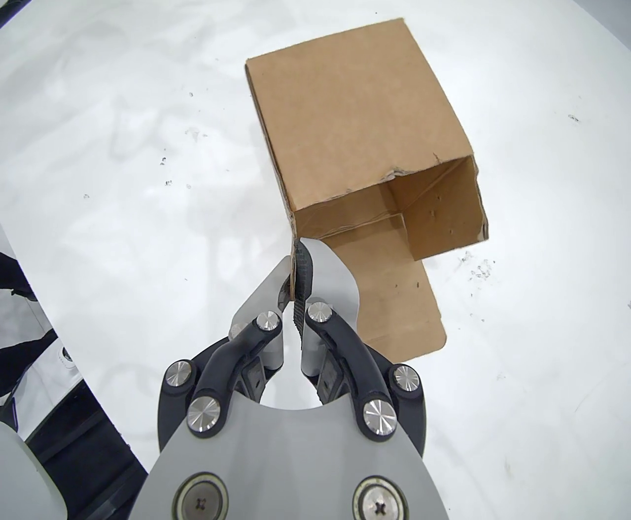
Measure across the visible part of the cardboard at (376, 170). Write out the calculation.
Actual size ≈ 19.5 cm
Edges: (335, 34), (430, 351)
Apparent size = √((430 − 335)² + (351 − 34)²) = 331 px
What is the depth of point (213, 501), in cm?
4.4
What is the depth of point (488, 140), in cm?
17.9
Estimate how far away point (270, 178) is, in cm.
18.9
